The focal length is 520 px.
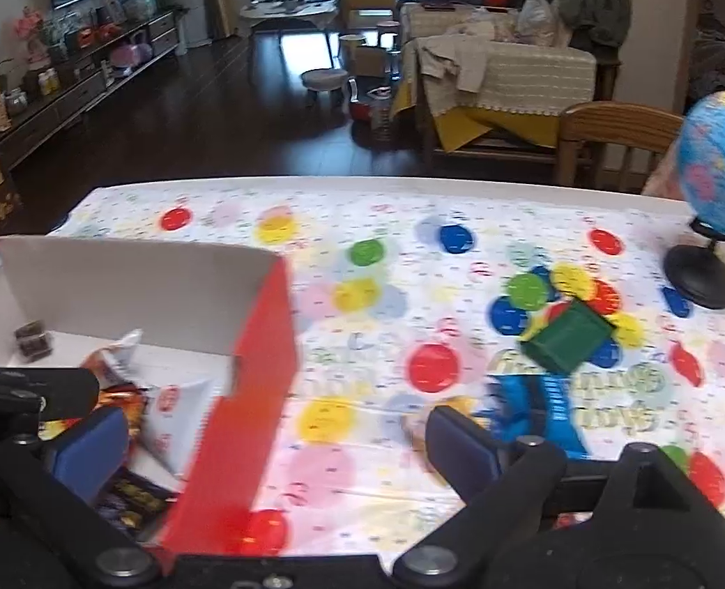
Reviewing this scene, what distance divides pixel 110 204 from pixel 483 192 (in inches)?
18.62

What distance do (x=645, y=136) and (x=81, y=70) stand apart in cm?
314.0

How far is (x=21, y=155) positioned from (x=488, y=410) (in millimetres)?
2667

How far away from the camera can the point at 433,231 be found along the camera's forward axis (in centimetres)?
54.8

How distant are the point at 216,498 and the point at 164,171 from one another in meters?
2.343

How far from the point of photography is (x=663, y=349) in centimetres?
41.0

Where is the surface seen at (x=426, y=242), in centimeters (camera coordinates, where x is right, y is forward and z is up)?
(6.7, 53.3, 5.3)

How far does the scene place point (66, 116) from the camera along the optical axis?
8.274 ft

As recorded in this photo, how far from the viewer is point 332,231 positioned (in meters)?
0.552

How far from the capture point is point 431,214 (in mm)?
573

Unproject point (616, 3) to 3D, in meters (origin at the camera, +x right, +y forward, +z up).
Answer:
(1.028, 1.605, 1.094)

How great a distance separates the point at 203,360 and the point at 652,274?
453 mm

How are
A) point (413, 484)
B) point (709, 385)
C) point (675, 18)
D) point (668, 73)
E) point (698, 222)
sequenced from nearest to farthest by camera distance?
point (413, 484), point (709, 385), point (698, 222), point (675, 18), point (668, 73)

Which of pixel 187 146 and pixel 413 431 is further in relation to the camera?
pixel 187 146

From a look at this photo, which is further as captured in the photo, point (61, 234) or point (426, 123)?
point (426, 123)

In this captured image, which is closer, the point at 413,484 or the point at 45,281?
the point at 413,484

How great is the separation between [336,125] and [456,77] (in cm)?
96.1

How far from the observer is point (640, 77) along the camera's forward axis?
5.943ft

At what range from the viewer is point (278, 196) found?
23.95 inches

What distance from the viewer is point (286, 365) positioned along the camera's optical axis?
0.369 metres

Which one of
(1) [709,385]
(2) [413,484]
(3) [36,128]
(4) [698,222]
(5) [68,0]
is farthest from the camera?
(5) [68,0]

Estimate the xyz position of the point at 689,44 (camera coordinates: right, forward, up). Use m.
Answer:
(1.411, 1.671, 1.006)

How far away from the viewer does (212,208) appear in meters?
0.594
